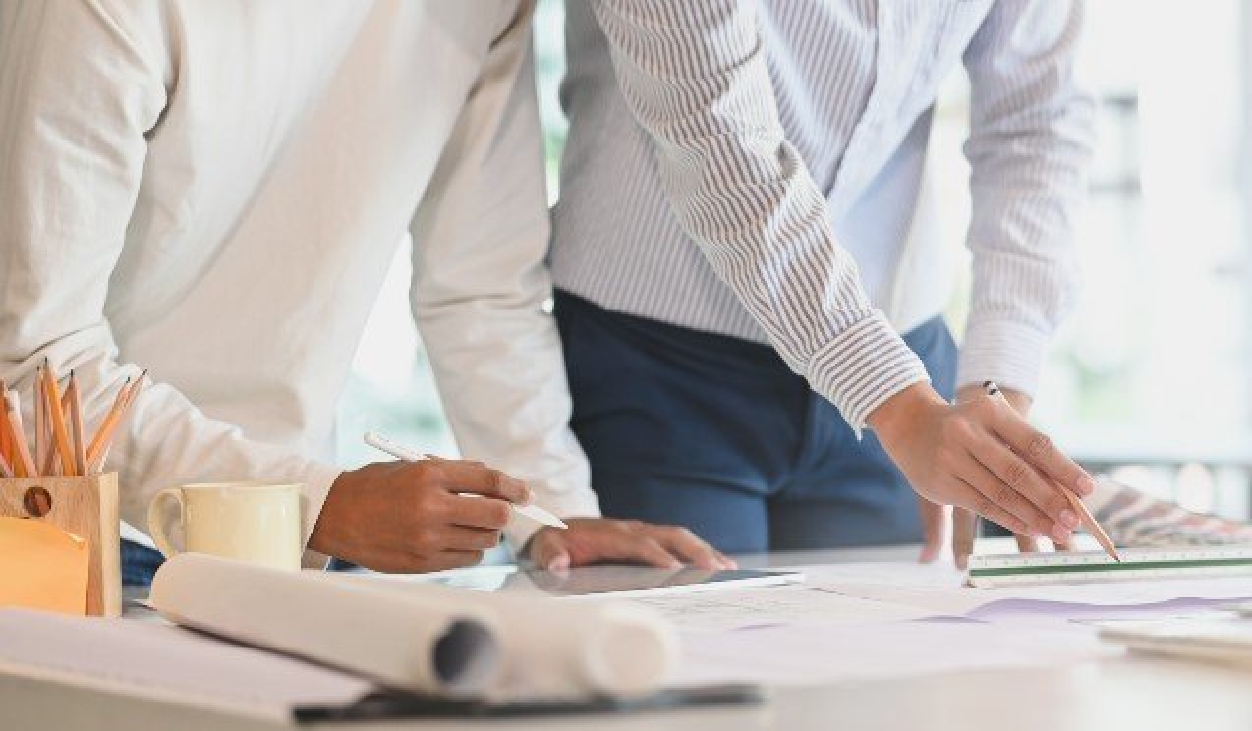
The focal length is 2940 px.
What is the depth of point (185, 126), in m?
2.357
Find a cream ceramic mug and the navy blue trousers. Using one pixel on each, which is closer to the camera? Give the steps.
Cream ceramic mug: pixel (232, 521), depth: about 205.1 cm
Navy blue trousers: pixel (730, 435), depth: about 267.6 cm
Compare the depths: 205.1 < 267.6
Closer to the camera: cream ceramic mug
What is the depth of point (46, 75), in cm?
225.9
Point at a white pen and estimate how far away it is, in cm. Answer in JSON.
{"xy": [415, 456], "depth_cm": 220.6}
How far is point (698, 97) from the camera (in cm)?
241.3
